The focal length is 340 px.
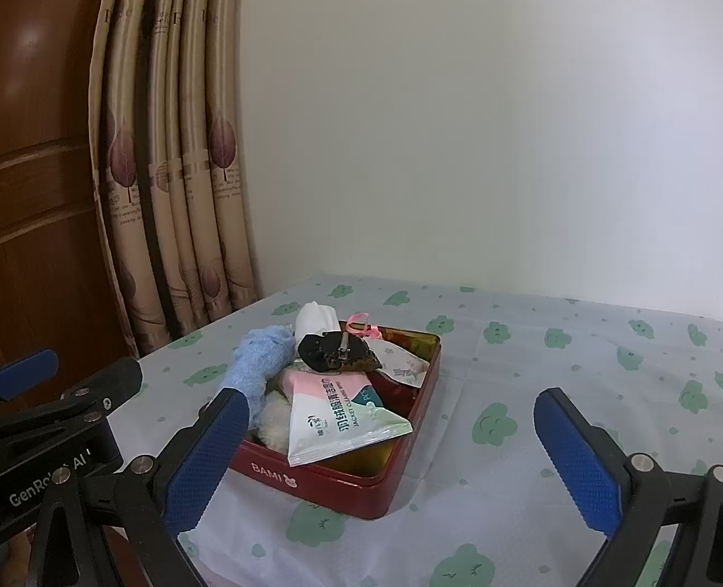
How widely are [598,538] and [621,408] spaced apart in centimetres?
18.3

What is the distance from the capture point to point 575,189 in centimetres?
50.0

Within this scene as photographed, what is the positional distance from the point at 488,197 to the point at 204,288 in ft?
2.437

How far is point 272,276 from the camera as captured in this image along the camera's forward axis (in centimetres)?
96.0

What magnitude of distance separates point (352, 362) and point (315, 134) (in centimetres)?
62.4

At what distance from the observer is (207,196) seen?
821 millimetres

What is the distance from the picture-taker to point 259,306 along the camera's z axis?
643 millimetres

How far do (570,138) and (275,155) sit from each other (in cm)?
68.4

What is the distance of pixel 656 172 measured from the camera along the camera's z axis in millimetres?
401

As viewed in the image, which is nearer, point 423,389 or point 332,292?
point 423,389

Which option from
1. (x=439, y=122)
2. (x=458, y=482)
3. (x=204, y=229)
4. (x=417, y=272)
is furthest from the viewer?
(x=204, y=229)

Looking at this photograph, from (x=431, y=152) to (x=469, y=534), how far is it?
0.623 metres

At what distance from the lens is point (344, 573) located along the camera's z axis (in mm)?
171

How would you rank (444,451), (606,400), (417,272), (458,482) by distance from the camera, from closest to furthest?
(458,482)
(444,451)
(606,400)
(417,272)

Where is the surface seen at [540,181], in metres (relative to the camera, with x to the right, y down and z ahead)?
(0.320, -0.203, 0.530)

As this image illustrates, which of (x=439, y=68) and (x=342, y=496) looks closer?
(x=342, y=496)

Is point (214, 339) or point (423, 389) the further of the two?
point (214, 339)

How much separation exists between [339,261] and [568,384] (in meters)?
0.591

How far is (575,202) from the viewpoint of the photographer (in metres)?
0.508

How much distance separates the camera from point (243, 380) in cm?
26.6

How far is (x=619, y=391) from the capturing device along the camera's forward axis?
1.032 feet

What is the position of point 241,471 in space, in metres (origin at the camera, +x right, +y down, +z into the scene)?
(-0.109, 0.156, 0.258)

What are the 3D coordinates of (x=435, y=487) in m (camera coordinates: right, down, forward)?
(0.058, 0.162, 0.245)
